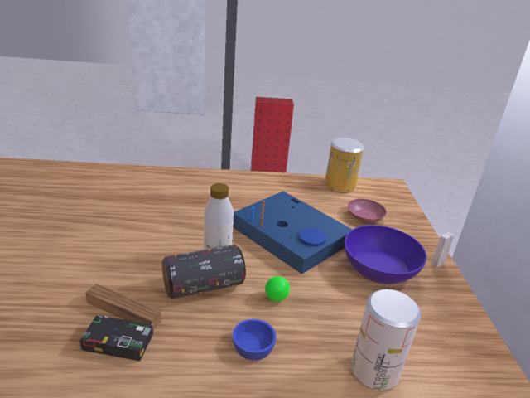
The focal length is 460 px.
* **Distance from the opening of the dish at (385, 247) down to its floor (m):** 0.04
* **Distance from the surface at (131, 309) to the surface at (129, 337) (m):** 0.05
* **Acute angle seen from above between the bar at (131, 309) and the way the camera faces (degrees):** 68
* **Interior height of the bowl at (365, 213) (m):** 0.02
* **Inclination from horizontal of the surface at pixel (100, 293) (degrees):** 1
